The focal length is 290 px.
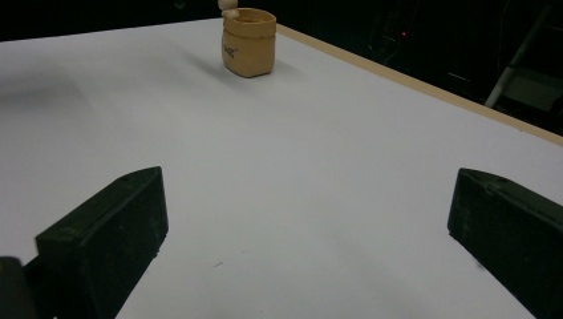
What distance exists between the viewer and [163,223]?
0.088 metres

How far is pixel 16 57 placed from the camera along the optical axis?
0.416 m

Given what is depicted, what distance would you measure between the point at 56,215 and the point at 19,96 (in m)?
0.221

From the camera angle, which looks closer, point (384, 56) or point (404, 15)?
point (404, 15)

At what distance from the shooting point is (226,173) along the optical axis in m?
0.258

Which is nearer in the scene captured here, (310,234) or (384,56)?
(310,234)

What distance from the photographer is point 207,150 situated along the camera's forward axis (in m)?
0.282

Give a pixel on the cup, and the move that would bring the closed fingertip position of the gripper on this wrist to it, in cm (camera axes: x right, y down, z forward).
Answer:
(248, 41), offset (-5.1, -16.6, 27.1)

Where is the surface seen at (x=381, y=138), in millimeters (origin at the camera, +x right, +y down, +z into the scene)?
(113, -24, 320)

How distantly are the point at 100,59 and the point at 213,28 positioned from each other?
0.790ft

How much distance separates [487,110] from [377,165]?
0.287 metres

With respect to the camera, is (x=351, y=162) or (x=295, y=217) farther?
(x=351, y=162)

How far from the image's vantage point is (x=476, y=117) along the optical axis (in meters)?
0.374

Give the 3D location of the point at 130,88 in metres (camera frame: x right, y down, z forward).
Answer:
(-0.193, -0.093, 0.370)

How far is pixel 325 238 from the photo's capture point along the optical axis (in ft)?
0.694

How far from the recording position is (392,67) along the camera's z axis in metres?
1.885

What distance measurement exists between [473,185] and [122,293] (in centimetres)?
9.6

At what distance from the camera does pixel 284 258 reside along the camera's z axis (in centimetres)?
19.6
